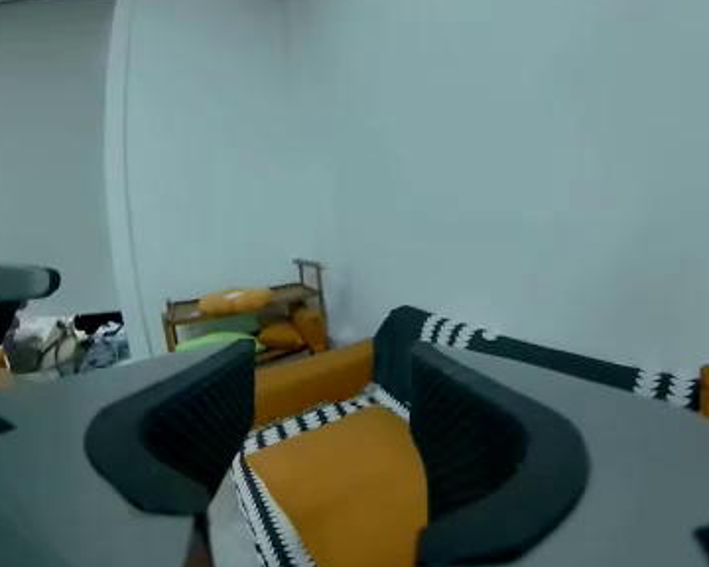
Question: Range to the spot at [174, 58] (cm)?
Answer: 106.3 cm

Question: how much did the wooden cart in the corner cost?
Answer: i can't tell its price from a photo.

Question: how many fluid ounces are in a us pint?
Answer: 16 fluid ounces

Question: Which is closer: the spot at [323, 168], the spot at [379, 449]?
Answer: The spot at [379, 449]

Question: Need the farther of the shelf located at [243, 310] and the spot at [593, 193] from the camera.
Answer: The shelf located at [243, 310]

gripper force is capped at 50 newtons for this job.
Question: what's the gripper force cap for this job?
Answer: 50 newtons

Question: Give me the depth of the spot at [266, 125]. Answer in cm.
Answer: 136.2 cm

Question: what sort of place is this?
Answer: an indoor room with a sofa

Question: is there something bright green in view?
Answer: yes, there's something bright green by the wooden cart.

